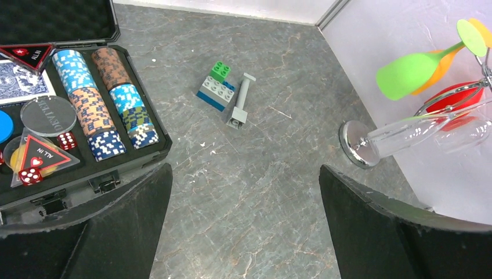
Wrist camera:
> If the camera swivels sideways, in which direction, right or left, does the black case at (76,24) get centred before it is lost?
left
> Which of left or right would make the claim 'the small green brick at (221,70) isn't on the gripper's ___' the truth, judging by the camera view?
right
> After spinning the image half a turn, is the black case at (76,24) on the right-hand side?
yes
